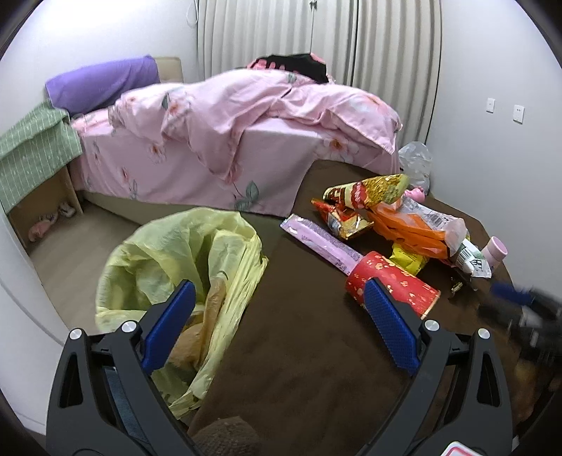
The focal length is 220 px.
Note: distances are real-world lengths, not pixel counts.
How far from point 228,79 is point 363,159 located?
17.25 inches

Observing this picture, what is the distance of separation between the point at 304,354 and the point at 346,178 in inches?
14.11

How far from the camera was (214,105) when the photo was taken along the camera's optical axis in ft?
1.559

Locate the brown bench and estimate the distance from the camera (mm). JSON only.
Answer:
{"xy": [298, 351], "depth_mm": 162}

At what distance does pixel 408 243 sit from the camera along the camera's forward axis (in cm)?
24.5

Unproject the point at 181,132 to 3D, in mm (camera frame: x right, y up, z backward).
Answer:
(-252, 239, -484)

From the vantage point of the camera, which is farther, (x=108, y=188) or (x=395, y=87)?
(x=395, y=87)

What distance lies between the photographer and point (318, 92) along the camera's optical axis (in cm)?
49.8

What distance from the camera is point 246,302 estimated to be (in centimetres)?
19.5

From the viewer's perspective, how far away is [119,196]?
898 mm

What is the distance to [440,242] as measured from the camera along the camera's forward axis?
0.715 feet

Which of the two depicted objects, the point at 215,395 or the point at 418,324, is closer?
the point at 418,324

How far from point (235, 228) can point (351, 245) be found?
0.157 metres

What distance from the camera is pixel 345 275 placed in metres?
0.235

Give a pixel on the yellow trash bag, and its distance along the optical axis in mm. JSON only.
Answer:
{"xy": [168, 267], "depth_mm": 248}

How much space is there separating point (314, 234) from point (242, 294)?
0.113 meters

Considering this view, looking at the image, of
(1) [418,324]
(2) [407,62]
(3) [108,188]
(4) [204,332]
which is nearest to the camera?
(1) [418,324]

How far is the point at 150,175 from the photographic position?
729mm

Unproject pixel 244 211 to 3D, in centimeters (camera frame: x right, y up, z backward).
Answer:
(-10.8, 4.0, -67.2)
